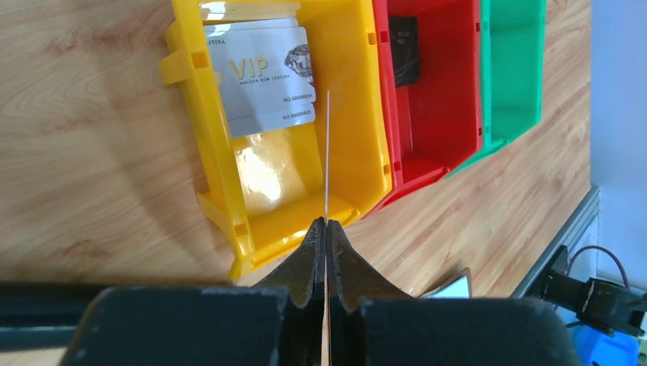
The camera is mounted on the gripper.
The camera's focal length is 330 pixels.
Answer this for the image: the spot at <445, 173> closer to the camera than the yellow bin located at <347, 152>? No
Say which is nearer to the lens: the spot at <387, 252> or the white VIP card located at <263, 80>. The white VIP card located at <263, 80>
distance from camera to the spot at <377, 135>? 9.0 inches
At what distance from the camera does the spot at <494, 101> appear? 15.6 inches
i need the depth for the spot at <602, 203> 32.0 inches
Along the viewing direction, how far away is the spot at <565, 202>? 26.7 inches
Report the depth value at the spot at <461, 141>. 12.3 inches
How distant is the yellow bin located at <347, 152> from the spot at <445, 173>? 5.1 inches
